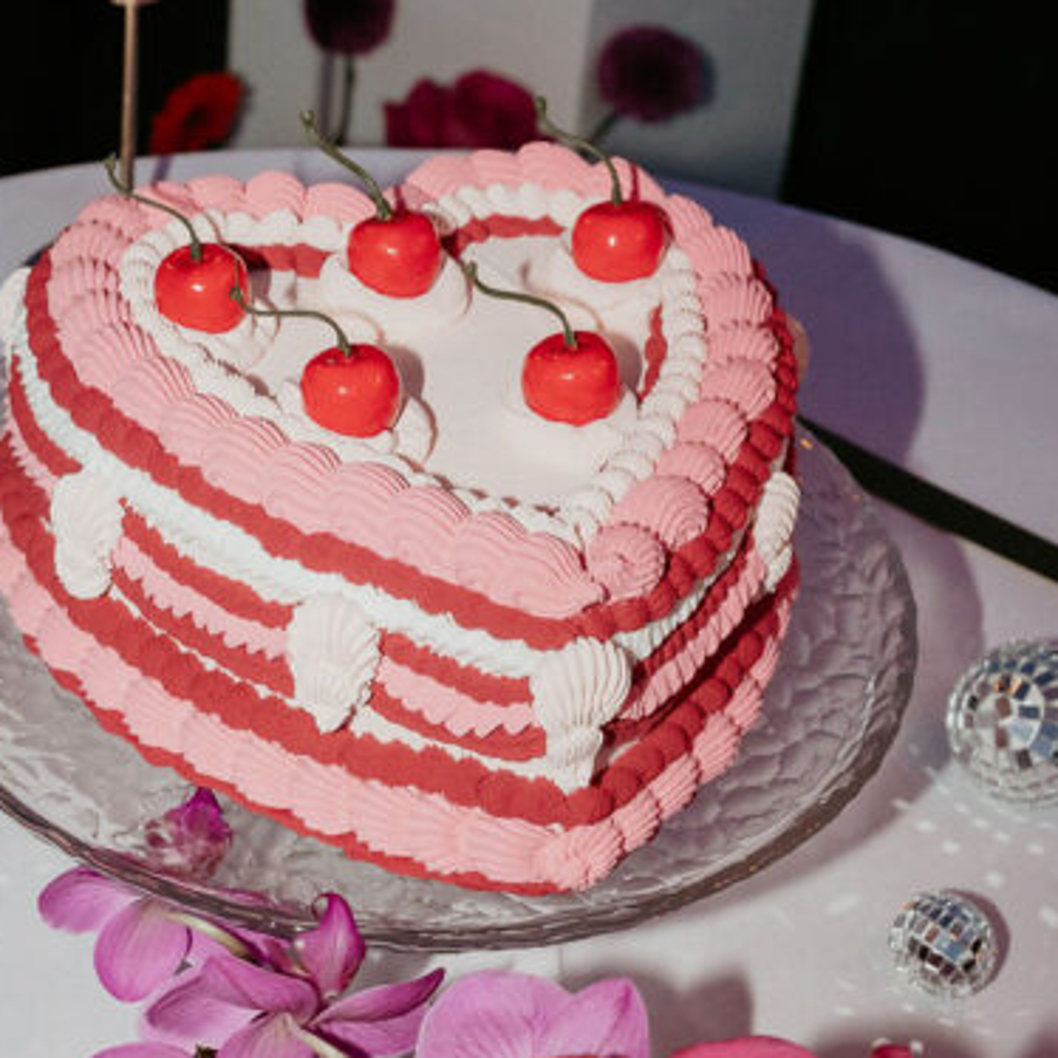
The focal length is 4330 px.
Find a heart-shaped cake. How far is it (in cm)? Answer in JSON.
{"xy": [408, 513], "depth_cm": 114.5}
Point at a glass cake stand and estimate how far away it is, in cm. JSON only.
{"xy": [292, 867], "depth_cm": 117.9}
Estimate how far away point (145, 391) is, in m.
1.183
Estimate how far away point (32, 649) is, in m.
1.230
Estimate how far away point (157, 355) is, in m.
1.196
